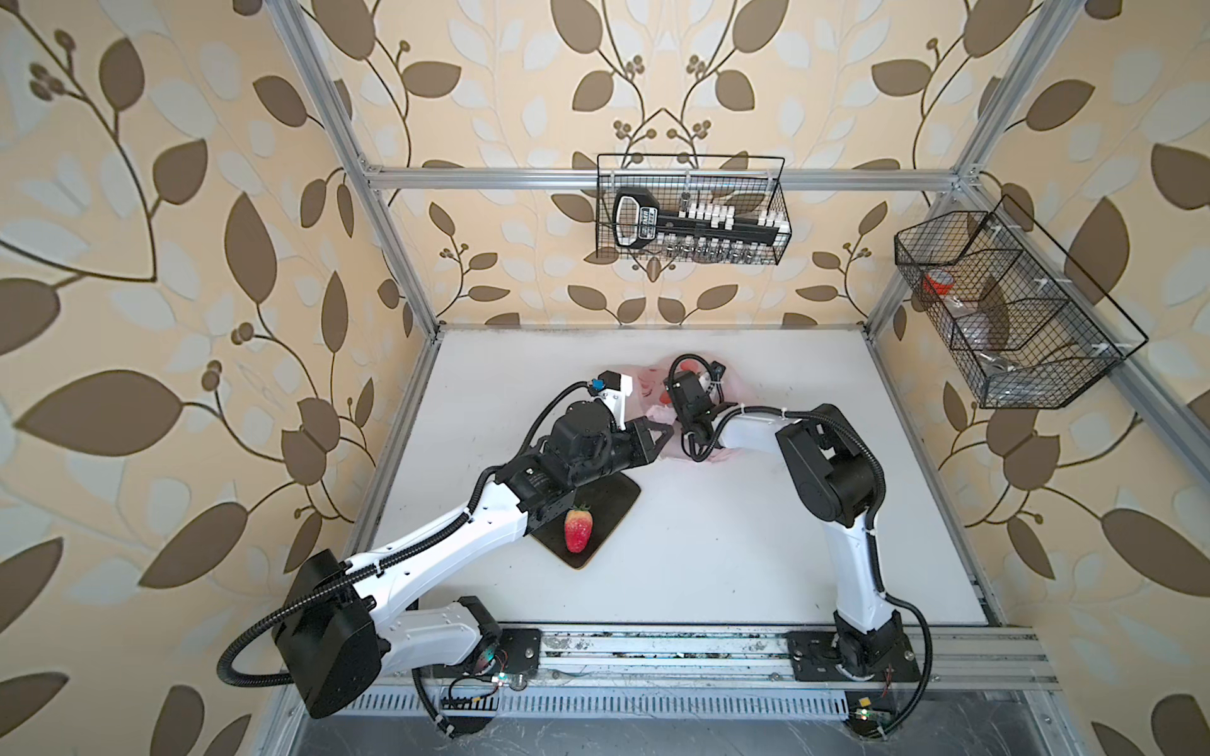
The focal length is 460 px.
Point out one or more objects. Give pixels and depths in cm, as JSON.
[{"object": "red fake strawberry", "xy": [579, 521], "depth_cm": 84.9}, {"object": "black tool set in basket", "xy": [639, 221], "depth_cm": 86.0}, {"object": "aluminium front rail", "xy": [977, 656], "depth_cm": 76.1}, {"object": "red capped item in basket", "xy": [940, 281], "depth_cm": 89.9}]
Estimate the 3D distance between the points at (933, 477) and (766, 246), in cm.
62.8
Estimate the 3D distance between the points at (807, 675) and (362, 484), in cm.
90.7
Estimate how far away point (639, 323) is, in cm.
126.3
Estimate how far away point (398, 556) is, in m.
0.443
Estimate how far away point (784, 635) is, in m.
0.784
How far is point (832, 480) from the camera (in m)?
0.568
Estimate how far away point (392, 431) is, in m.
1.093
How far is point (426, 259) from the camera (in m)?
1.116
